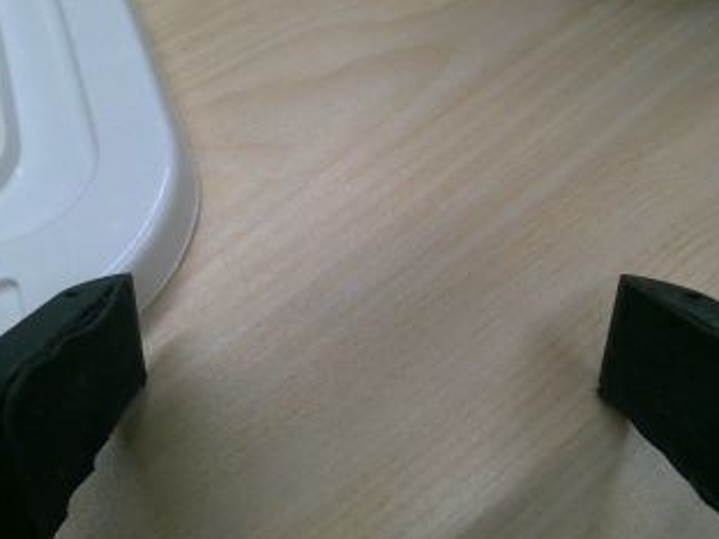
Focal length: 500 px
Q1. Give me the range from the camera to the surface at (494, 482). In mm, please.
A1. 93 millimetres

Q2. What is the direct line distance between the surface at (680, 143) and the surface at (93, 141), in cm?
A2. 14.4 centimetres

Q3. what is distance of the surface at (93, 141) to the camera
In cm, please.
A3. 10.8 centimetres

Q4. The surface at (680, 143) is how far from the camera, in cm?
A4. 13.2 centimetres

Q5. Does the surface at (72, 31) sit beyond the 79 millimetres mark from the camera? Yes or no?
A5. yes

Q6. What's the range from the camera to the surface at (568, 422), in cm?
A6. 9.9 centimetres

